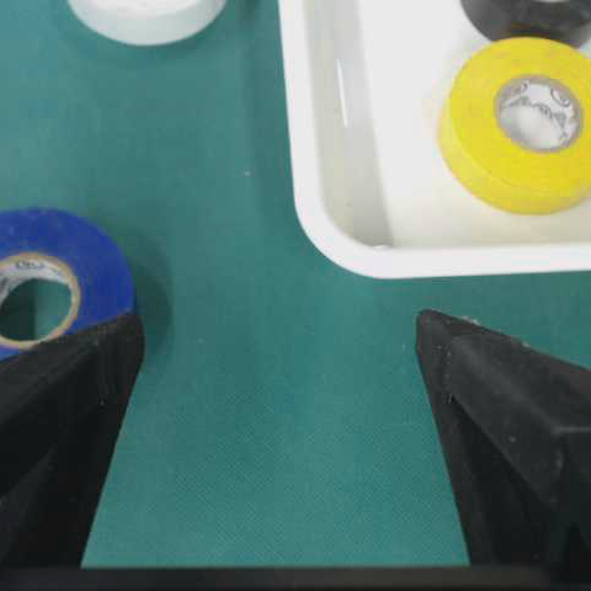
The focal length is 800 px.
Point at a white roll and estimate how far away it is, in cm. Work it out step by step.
Pixel: (128, 21)
Edge pixels: (84, 22), (209, 22)
Span in the image = 209 − 84 = 125 px
Real span ≈ 5.5 cm
Distance from the camera = focal length × real span / span in the image = 800 × 5.5 / 125 = 35.2 cm
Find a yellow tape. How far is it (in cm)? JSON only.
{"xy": [520, 179], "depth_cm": 31.6}
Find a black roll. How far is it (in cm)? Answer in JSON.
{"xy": [569, 21], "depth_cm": 34.5}
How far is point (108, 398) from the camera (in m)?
0.136
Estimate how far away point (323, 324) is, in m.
0.310
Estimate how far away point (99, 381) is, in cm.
12.9
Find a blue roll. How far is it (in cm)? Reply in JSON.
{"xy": [11, 249], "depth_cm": 29.4}
